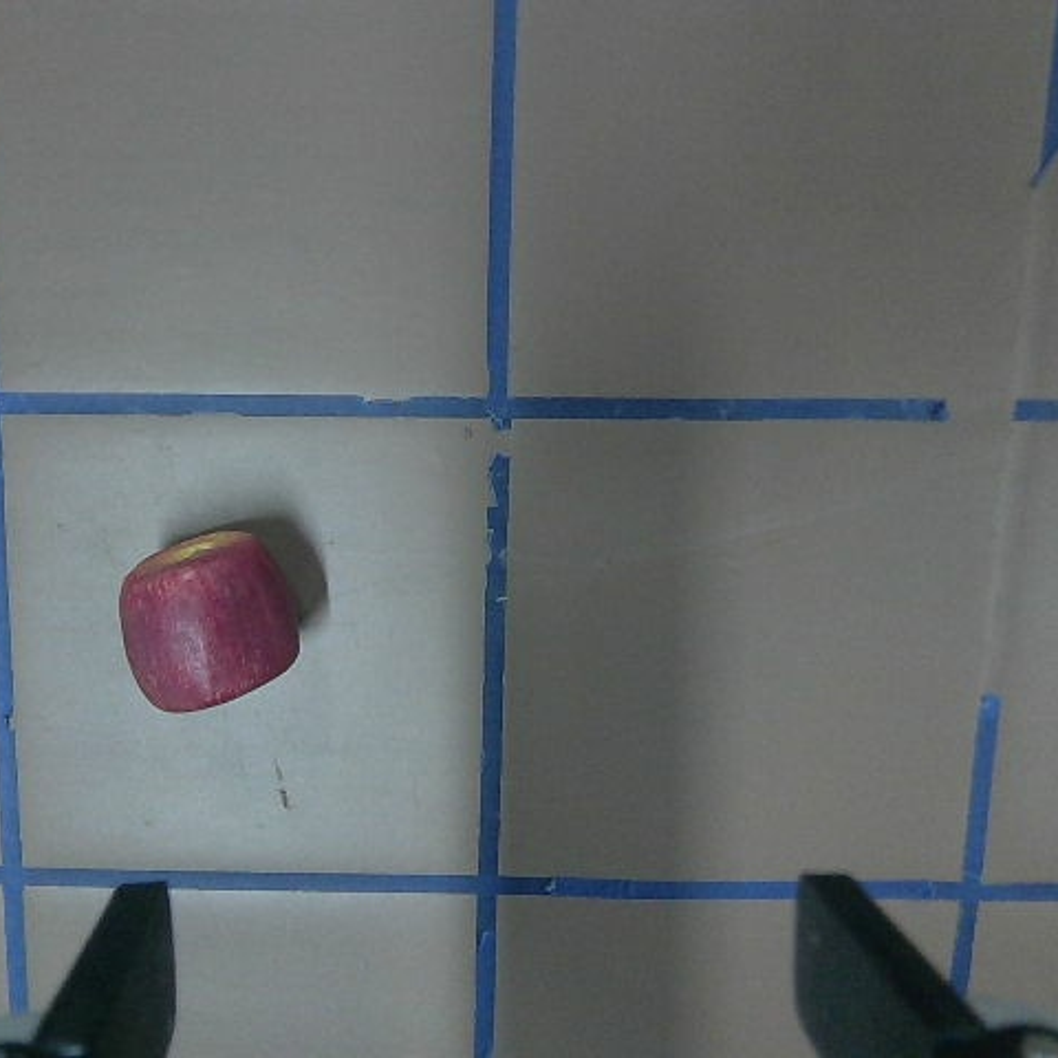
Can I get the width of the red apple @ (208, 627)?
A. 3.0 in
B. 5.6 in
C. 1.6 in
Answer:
A
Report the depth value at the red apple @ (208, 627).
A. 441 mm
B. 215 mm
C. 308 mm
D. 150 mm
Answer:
A
